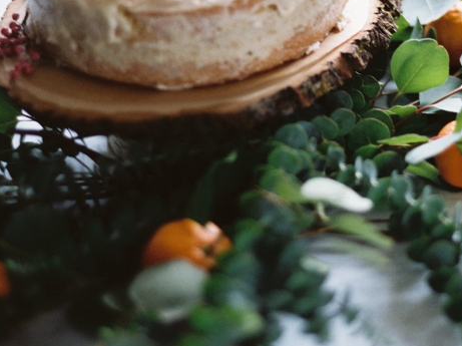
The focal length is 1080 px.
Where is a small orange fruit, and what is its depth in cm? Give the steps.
Pixel: (186, 244)
Edge pixels: (146, 247), (228, 240)
Span in the image = sqrt((228 - 146)^2 + (247 - 240)^2) = 82 px
Real span: about 5.1 cm
Distance = focal length * real span / span in the image = 1080 * 5.1 / 82 = 67.2 cm
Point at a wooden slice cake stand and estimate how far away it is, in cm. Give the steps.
Pixel: (219, 99)
Edge pixels: (24, 108), (388, 42)
Span in the image = sqrt((388 - 24)^2 + (108 - 42)^2) = 370 px
Real span: about 25.4 cm
Distance = focal length * real span / span in the image = 1080 * 25.4 / 370 = 74.1 cm
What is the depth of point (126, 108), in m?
0.723
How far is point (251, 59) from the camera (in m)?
0.747
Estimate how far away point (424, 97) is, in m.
0.821
